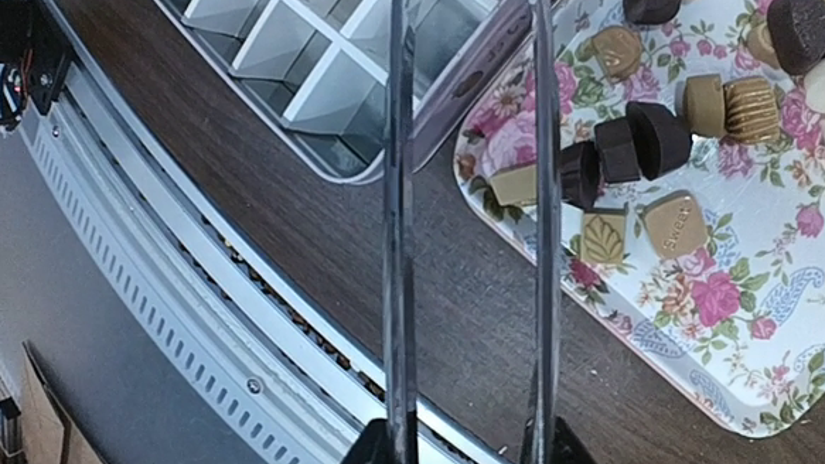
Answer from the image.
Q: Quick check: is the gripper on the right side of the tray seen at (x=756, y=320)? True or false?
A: False.
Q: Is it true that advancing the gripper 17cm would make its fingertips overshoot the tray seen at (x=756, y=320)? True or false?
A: True.
